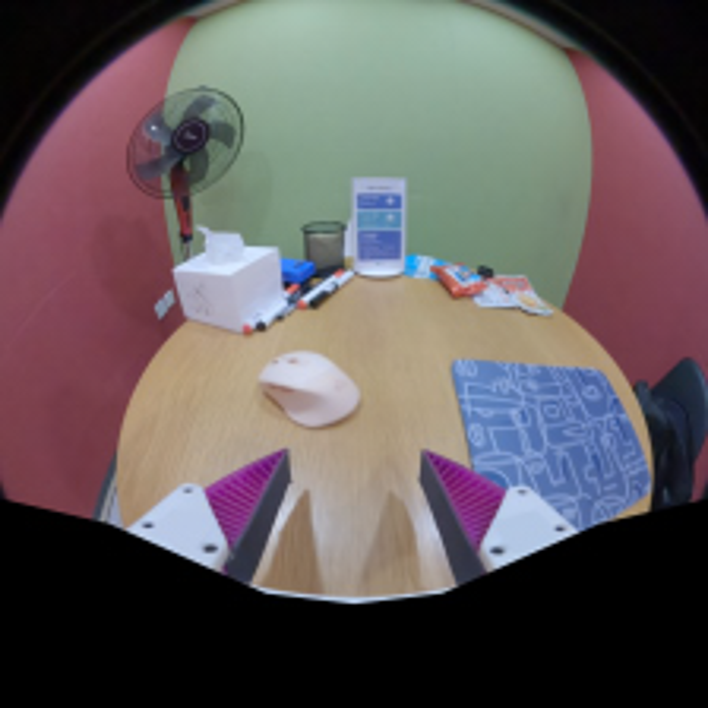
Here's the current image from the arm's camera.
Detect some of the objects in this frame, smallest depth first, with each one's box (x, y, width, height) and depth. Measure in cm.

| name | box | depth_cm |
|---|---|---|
| pink computer mouse | [259, 351, 101, 76] | 24.8 |
| white tissue box | [174, 247, 110, 85] | 34.5 |
| marker pen | [256, 303, 32, 29] | 38.1 |
| marker pen | [297, 272, 48, 38] | 42.9 |
| marker pen | [284, 284, 16, 19] | 45.2 |
| white sign stand | [351, 177, 57, 101] | 46.0 |
| blue box | [281, 259, 35, 25] | 46.8 |
| black mesh pen holder | [303, 221, 42, 57] | 49.3 |
| red snack packet | [430, 262, 57, 35] | 49.3 |
| marker pen | [310, 272, 44, 38] | 49.9 |
| blue snack packet | [405, 253, 44, 28] | 58.7 |

